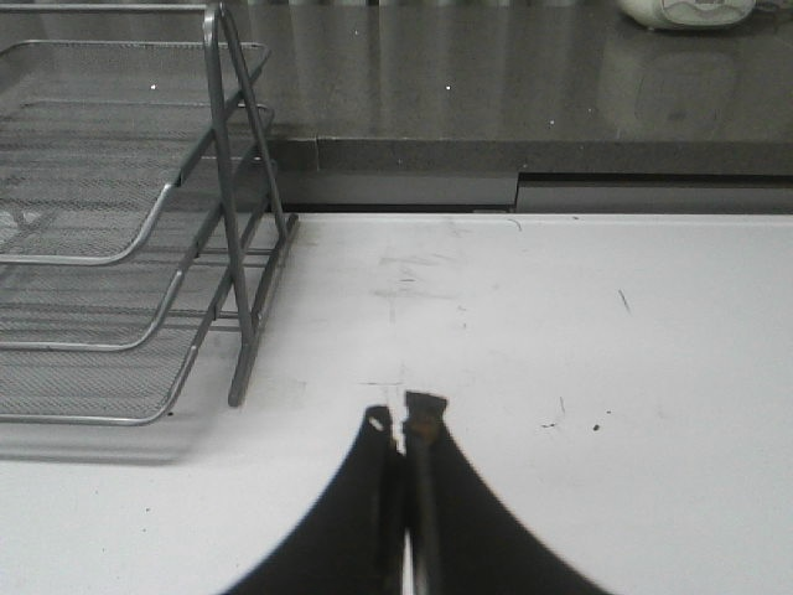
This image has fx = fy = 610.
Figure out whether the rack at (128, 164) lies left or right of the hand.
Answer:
Left.
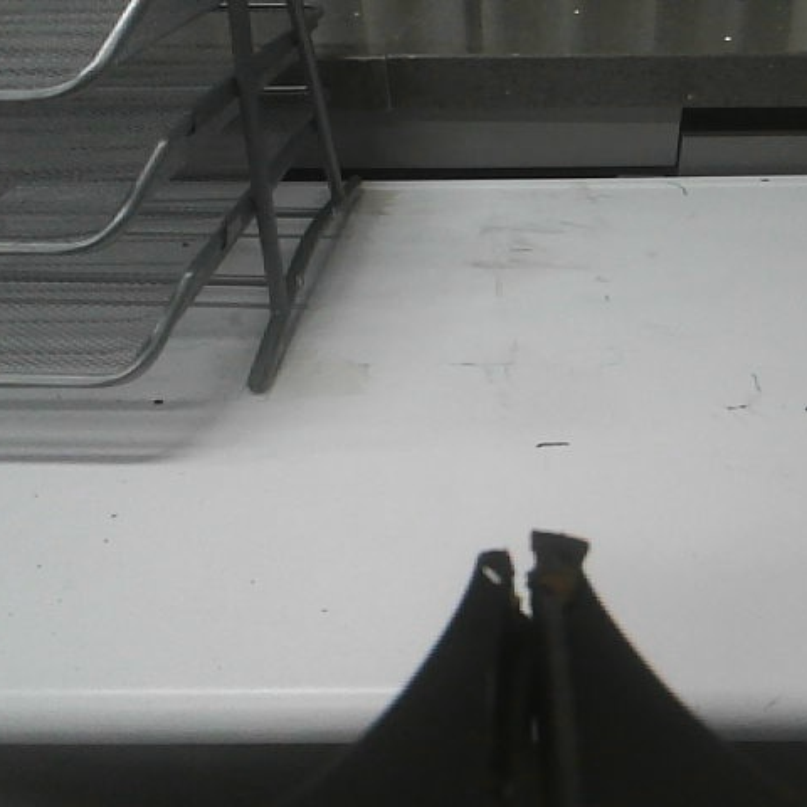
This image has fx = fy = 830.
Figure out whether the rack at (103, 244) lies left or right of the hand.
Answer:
Left.
